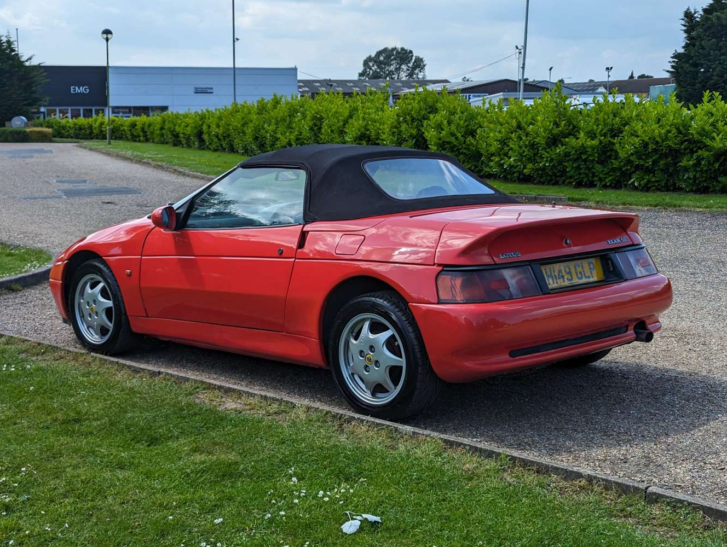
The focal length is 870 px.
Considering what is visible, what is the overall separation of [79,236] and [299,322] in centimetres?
853

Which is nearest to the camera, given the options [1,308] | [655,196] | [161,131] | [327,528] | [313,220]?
[327,528]

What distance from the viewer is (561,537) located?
3.21 meters

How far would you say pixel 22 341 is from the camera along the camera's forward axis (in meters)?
6.48

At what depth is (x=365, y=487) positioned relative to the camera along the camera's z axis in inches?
145

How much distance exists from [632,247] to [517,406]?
114 cm

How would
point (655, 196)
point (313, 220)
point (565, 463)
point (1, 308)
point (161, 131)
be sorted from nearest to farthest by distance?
point (565, 463) → point (313, 220) → point (1, 308) → point (655, 196) → point (161, 131)

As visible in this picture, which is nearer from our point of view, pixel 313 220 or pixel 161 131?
pixel 313 220

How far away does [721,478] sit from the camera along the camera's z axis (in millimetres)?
3835

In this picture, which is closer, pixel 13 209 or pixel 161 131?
pixel 13 209

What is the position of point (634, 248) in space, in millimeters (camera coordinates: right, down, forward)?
(1589, -146, 5110)

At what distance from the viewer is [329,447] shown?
4.17 m

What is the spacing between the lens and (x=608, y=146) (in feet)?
50.4

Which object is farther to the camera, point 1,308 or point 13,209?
point 13,209

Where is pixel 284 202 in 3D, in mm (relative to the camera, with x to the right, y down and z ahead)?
(-486, -439, 5366)

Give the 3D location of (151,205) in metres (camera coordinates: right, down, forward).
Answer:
(-4.00, -1.29, 16.47)

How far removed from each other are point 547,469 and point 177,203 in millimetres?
3319

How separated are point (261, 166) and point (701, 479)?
3.23 meters

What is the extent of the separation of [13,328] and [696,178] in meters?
11.3

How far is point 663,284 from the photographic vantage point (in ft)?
16.8

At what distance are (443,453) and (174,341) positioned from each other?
8.49 feet

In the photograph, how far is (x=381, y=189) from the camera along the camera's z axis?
17.0 ft

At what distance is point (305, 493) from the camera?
11.9 feet
